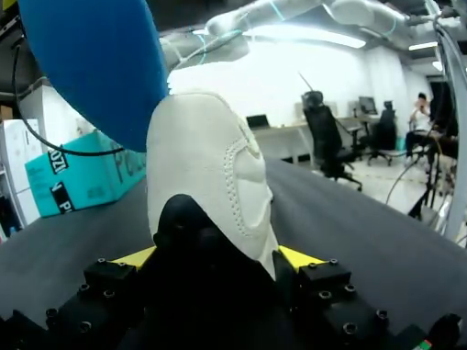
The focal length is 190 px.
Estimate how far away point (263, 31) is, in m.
2.60
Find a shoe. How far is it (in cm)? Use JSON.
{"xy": [205, 156], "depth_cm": 8.0}
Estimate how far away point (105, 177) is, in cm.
36.2
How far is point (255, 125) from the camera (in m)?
2.92
